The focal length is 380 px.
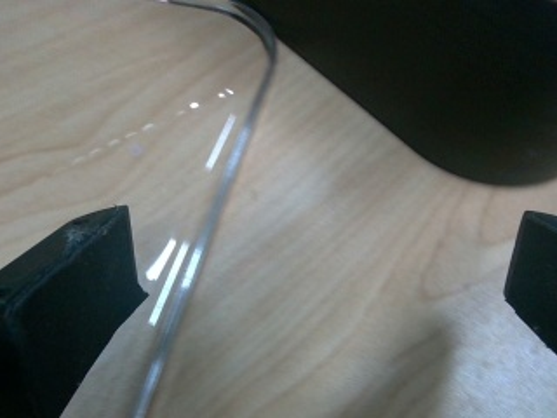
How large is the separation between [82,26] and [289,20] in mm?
93

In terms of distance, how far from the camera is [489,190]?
0.424 ft

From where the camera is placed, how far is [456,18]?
0.317 feet

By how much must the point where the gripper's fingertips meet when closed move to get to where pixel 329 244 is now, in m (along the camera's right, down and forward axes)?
(0.005, 0.004, 0.006)

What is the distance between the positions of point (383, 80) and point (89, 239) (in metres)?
0.105

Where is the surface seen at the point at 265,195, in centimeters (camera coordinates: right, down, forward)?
(-0.4, -0.4, 12.8)

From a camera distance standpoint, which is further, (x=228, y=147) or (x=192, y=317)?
(x=228, y=147)

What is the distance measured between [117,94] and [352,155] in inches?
3.72

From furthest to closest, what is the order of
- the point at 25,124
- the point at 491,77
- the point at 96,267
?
the point at 25,124, the point at 491,77, the point at 96,267

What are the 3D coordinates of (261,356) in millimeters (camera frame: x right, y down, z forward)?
(-5, 41, 104)

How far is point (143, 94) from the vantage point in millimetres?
149

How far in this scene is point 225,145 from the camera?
0.138 m

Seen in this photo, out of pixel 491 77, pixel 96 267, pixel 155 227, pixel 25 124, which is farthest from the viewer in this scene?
pixel 25 124

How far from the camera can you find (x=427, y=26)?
0.105m

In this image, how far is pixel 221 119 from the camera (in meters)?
0.143

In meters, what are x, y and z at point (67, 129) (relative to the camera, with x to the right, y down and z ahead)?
(-0.078, -0.029, 0.141)

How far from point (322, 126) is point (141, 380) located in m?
0.102

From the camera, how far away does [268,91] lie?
0.151 metres

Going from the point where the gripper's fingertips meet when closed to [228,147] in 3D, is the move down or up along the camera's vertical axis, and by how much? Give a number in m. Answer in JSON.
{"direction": "up", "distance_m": 0.030}

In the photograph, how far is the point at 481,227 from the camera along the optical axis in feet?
0.402

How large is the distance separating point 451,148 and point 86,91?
0.455ft

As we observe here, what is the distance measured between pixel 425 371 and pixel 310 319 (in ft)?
0.111

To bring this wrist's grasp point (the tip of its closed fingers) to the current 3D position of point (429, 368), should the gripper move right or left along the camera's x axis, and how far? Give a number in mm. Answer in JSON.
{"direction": "right", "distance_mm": 30}

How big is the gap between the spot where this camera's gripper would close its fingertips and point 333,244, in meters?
0.009

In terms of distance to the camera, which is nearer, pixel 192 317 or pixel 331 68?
pixel 192 317

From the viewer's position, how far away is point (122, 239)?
0.078 metres

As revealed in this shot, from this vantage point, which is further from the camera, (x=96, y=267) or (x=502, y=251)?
(x=502, y=251)
